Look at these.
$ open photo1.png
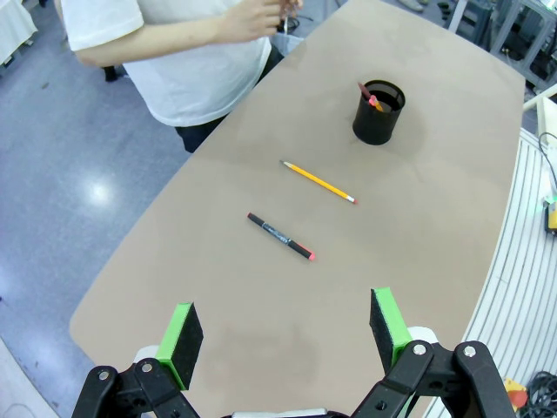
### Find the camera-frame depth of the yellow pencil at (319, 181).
56.2 cm

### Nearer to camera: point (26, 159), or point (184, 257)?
point (184, 257)

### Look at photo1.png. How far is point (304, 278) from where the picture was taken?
50.2 cm

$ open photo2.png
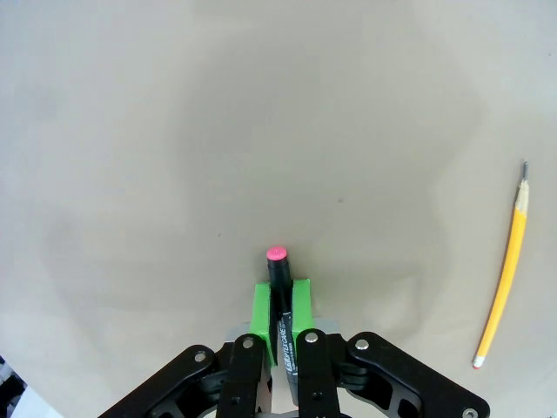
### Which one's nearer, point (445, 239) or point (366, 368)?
point (366, 368)

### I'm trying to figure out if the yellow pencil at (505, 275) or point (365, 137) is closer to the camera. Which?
point (365, 137)

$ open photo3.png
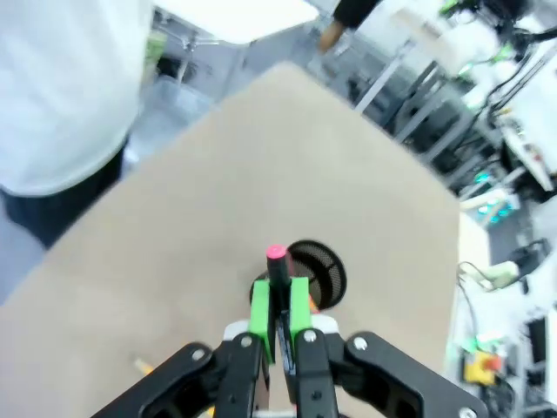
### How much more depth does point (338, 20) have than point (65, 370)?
179.7 cm

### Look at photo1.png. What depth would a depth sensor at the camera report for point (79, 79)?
204.2 cm

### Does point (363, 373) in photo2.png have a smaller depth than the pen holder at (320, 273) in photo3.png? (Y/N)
Y

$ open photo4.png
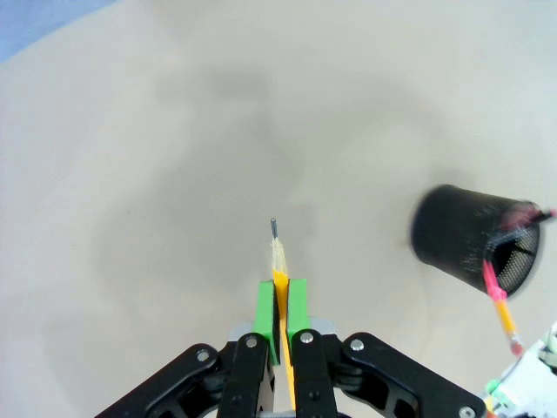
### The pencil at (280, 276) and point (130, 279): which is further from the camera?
point (130, 279)

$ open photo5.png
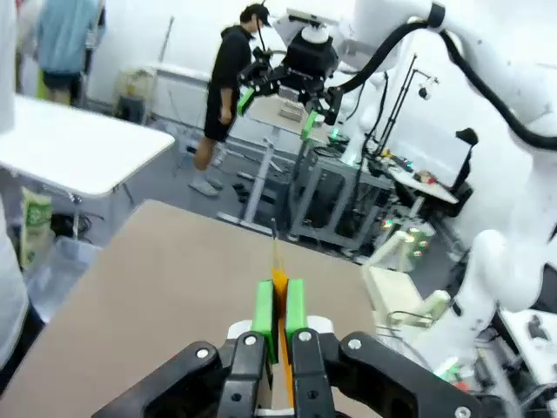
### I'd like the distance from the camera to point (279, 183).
232.9 cm

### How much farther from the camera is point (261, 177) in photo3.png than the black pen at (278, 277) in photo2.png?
36.0 cm

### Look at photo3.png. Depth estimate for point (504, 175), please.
208.1 cm

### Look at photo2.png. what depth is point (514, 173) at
12.1 cm

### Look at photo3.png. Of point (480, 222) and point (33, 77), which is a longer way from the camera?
point (480, 222)

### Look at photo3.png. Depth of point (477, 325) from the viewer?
71.0 cm

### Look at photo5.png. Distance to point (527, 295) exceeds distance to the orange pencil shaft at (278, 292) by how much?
37.7 cm

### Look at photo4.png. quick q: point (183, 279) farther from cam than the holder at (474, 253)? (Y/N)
Y

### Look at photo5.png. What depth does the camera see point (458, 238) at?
343.4 cm

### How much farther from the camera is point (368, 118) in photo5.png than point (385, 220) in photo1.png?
151.7 cm

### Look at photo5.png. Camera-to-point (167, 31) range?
309.3 cm

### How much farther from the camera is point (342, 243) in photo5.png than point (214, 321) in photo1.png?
198.3 cm

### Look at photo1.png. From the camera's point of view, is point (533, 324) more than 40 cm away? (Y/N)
Y

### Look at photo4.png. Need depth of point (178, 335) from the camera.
24.7 cm

